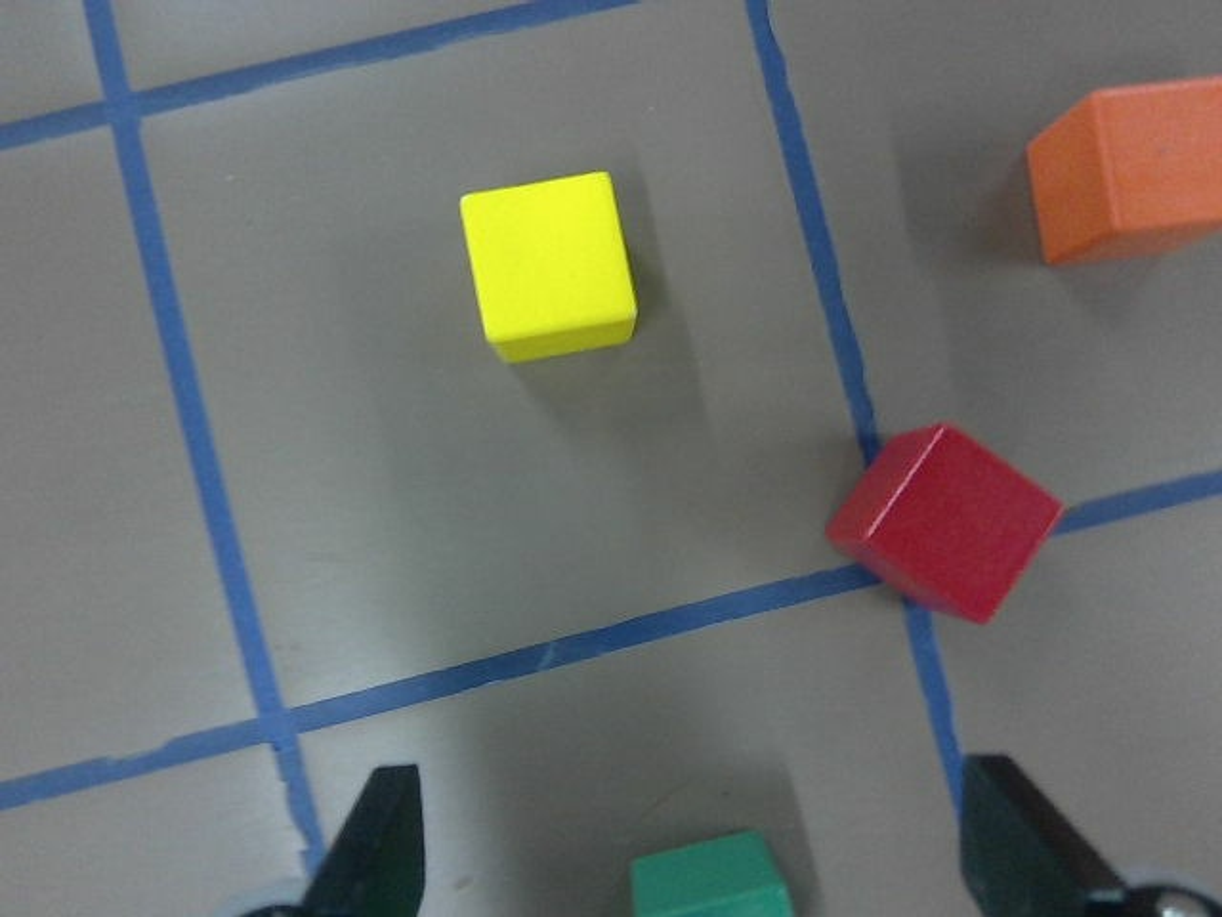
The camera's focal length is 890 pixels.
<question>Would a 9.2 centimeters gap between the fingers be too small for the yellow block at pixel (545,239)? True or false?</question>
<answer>false</answer>
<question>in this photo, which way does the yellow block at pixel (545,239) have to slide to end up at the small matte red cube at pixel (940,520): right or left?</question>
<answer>right</answer>
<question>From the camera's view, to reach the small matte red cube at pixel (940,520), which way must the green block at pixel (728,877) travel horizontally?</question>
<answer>right</answer>
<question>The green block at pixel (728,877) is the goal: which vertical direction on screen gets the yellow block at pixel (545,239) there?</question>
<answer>down</answer>
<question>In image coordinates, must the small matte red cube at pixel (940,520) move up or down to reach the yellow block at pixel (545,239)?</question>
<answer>up</answer>
